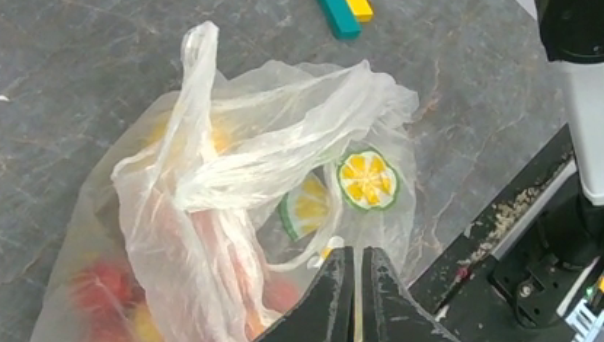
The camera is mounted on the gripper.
closer to camera: the point at (265, 38) or the point at (517, 70)? Answer: The point at (265, 38).
How much distance lies between the point at (124, 28) and the point at (70, 192), point to point (millimeters)? Roughly is fine. Answer: 171 millimeters.
Checking: how far is the point at (517, 70) from the point at (283, 83) (millimeters)? Roughly is fine. Answer: 385 millimeters.
How far is the point at (283, 83) from where the picture was taken (millimeters)? Roughly is fine. Answer: 467 millimeters.
What distance is there between the point at (453, 141) and the point at (265, 38) (millimeters)? Roughly is fine. Answer: 218 millimeters.
